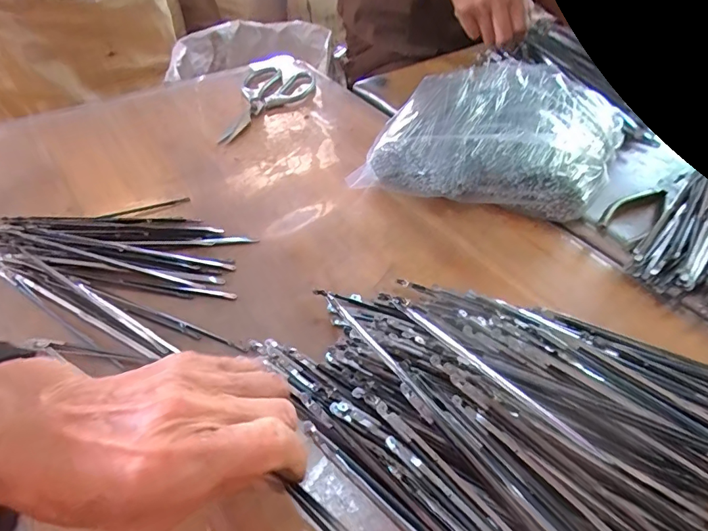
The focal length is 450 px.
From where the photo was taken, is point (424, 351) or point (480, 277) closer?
point (424, 351)

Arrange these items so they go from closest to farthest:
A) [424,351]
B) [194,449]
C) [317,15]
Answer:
[194,449] < [424,351] < [317,15]

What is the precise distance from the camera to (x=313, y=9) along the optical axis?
1.836m

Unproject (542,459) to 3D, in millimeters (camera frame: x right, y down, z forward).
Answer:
(109, 112, 262)

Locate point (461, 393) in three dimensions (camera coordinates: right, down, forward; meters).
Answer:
(0.066, 0.079, 0.278)

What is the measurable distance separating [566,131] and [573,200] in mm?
84

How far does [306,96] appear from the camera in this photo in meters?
0.610

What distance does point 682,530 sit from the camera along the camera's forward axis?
25.2 centimetres

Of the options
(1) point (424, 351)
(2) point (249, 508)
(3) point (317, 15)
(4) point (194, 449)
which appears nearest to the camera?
(4) point (194, 449)

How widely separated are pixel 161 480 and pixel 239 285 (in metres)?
0.221

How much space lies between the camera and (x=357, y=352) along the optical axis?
0.298m

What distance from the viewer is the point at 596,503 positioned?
253 millimetres

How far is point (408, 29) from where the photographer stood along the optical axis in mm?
812

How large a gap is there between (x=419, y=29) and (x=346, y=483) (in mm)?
779

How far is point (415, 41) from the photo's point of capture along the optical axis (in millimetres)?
827

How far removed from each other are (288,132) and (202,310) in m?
0.279

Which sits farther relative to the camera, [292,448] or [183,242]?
[183,242]

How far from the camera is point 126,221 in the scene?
1.355 ft

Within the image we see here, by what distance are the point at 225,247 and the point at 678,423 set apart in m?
0.360

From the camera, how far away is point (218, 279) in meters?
0.378

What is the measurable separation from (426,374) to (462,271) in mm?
145

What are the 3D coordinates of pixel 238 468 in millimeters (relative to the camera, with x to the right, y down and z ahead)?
(-45, 80, 177)
